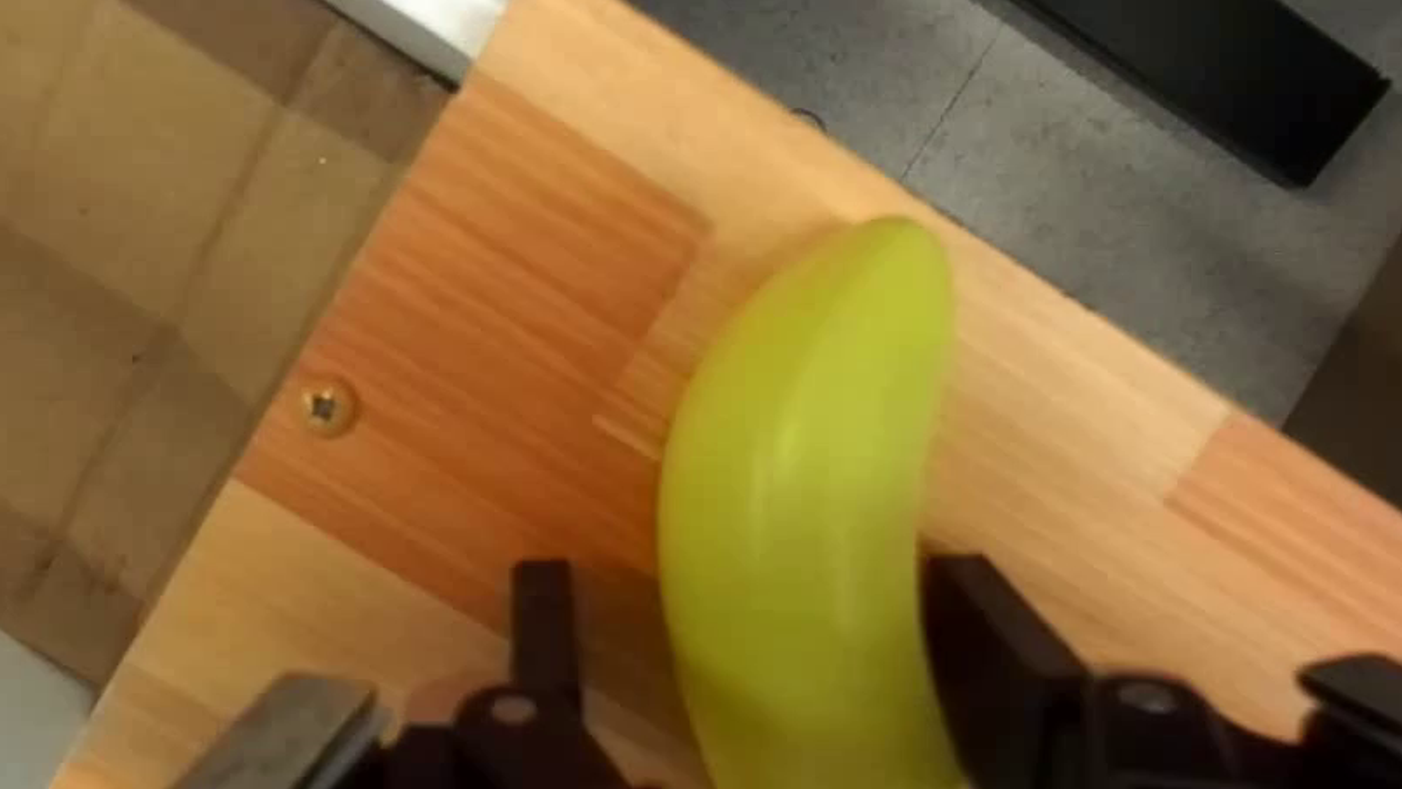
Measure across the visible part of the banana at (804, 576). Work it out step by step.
Actual span: about 3.3 cm
Endpoints: (660, 589), (918, 567)
Apparent span = sqrt((918 - 660)^2 + (589 - 567)^2) = 259 px
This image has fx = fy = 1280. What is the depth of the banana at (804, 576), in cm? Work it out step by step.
Depth = focal length * actual span / apparent span = 1280 * 3.3 / 259 = 16.3 cm
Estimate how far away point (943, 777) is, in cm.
16.6
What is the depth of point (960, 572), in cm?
16.2
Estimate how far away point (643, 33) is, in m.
0.176
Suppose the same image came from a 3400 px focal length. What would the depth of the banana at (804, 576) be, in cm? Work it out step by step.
Depth = focal length * actual span / apparent span = 3400 * 3.3 / 259 = 43.3 cm
